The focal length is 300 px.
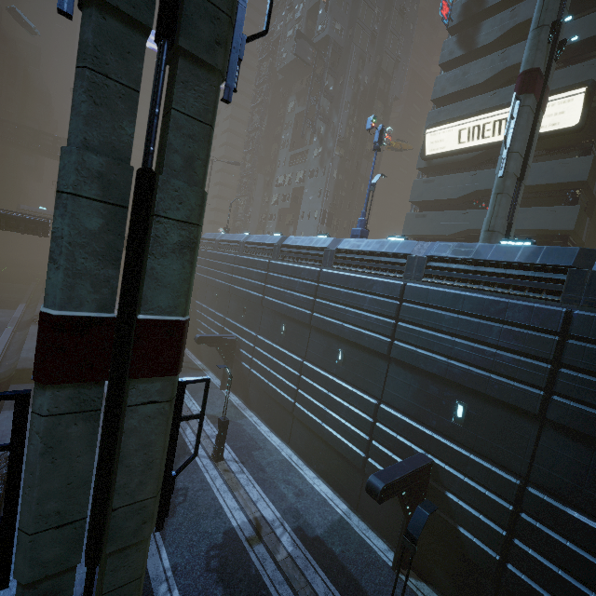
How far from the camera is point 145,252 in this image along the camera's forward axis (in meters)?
5.23

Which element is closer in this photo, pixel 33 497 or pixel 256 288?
pixel 33 497

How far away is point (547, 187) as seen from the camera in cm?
2016

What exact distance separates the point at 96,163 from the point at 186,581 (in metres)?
13.6

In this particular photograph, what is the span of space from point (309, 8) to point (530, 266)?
51.0 m

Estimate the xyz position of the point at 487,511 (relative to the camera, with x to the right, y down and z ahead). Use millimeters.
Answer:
(6792, 7659, 10680)

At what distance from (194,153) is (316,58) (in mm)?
46993

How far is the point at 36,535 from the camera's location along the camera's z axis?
15.8 ft

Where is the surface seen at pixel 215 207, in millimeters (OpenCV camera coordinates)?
(-19325, -21290, 69875)

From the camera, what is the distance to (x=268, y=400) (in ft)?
72.4

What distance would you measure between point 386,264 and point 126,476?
45.4 feet

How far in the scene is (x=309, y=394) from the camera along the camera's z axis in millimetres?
18469

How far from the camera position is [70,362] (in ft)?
15.2

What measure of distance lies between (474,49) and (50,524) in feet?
117

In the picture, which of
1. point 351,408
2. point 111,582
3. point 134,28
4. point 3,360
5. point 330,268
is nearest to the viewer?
point 134,28

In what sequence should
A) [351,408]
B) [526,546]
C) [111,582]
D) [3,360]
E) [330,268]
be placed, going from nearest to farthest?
[111,582] → [526,546] → [351,408] → [330,268] → [3,360]

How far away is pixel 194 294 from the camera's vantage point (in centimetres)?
3600

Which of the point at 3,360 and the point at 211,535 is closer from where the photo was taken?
the point at 211,535

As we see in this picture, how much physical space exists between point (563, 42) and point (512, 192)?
7.18 metres

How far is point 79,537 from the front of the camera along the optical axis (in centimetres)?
522

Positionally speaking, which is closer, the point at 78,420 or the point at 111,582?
the point at 78,420

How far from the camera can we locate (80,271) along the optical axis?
454cm

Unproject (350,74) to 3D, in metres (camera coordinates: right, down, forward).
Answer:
(7.02, -29.90, 39.78)
